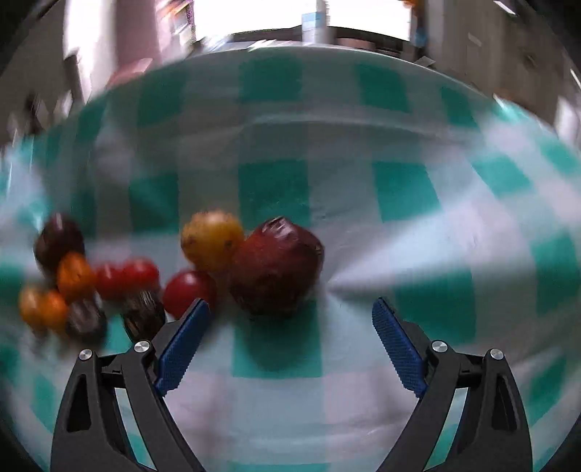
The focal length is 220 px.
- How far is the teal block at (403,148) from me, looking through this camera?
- The camera can't see the teal block from here.
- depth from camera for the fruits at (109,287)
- 13.7 centimeters
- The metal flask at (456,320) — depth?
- I don't see a metal flask.
